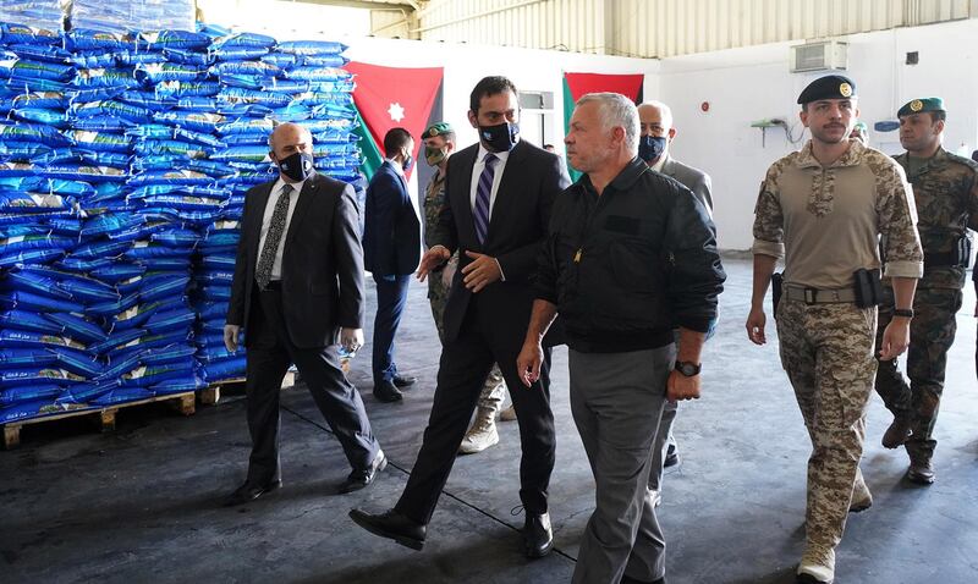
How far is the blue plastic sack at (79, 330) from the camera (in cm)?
485.9
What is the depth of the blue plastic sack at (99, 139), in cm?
489.8
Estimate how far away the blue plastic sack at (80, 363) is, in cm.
487.5
